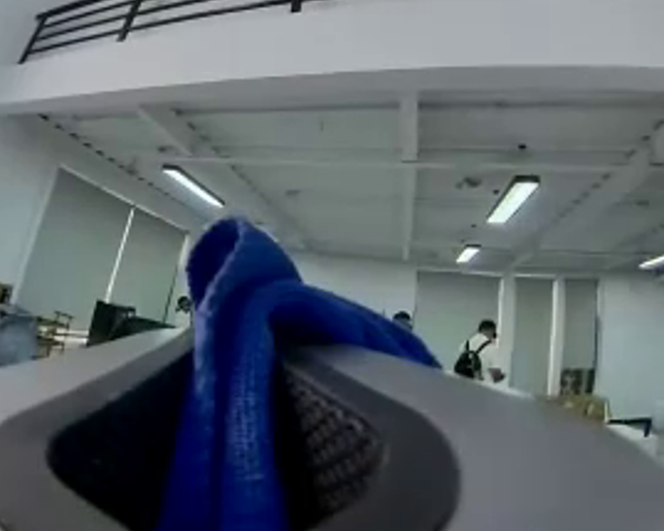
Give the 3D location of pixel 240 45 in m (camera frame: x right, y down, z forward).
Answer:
(-0.495, -1.266, 1.861)

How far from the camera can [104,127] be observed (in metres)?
3.217

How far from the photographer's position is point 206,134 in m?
3.161

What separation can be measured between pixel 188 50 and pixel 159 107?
0.794 meters

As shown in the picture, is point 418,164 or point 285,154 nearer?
point 418,164

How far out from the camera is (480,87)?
5.793 ft

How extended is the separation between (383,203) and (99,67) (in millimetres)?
3399

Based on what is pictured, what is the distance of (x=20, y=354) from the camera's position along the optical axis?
3097mm

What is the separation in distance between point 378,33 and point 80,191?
423.4 cm

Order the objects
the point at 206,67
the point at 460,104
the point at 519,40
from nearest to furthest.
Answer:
1. the point at 519,40
2. the point at 206,67
3. the point at 460,104

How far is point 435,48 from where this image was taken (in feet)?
5.410

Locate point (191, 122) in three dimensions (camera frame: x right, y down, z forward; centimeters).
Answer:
(-121.4, -122.5, 292.3)

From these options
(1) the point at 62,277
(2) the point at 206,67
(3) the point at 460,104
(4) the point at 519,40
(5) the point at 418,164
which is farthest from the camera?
(1) the point at 62,277

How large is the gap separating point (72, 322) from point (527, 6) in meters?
5.636

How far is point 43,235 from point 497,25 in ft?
15.902

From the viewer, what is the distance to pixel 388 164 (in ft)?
9.416

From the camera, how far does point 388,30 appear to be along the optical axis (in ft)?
5.599

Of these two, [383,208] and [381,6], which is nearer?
[381,6]

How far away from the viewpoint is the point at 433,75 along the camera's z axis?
1701 mm

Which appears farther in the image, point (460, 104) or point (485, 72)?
point (460, 104)

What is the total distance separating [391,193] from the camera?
4.128 m

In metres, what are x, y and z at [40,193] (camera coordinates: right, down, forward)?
(-3.348, -0.649, 3.446)

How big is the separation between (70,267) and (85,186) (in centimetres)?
111.1
